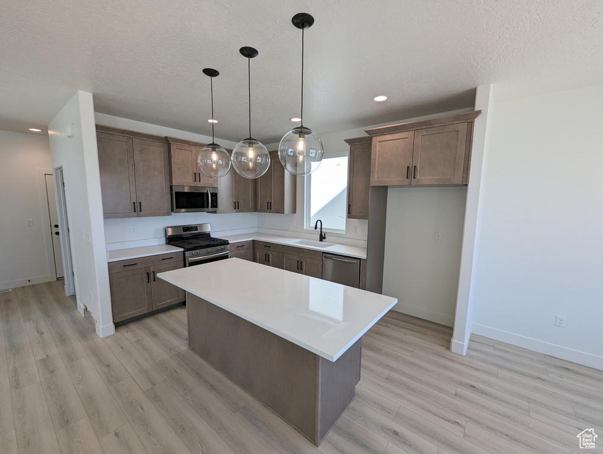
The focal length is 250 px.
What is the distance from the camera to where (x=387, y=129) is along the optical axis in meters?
3.00

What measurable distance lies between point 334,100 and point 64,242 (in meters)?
4.82

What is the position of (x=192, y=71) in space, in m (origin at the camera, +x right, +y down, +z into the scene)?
(-0.93, -1.32, 2.17)

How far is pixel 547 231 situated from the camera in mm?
2637

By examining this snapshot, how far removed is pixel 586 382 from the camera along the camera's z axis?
232cm

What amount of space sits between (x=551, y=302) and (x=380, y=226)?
6.36 ft

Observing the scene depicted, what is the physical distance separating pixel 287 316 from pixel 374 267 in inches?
85.1

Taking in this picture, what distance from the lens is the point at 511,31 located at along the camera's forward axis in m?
1.59

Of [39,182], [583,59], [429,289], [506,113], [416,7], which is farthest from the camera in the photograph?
[39,182]

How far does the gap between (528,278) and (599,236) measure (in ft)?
2.25

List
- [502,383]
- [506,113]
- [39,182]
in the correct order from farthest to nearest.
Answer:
[39,182] > [506,113] > [502,383]

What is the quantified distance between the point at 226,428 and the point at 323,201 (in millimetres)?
3379

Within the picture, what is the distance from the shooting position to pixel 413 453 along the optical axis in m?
1.65

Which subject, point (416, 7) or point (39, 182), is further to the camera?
point (39, 182)

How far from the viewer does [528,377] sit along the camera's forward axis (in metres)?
2.37

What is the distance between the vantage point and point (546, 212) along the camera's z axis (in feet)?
8.61

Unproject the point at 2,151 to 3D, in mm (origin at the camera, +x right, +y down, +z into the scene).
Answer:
(-4785, -1207, 4062)

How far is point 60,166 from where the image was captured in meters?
3.51

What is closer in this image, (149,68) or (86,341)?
(149,68)

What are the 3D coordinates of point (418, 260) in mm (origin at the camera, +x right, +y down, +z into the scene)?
(1603, 467, 3482)

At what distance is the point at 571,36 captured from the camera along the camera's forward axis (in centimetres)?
164

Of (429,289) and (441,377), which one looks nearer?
(441,377)

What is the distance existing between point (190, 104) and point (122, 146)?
114 centimetres
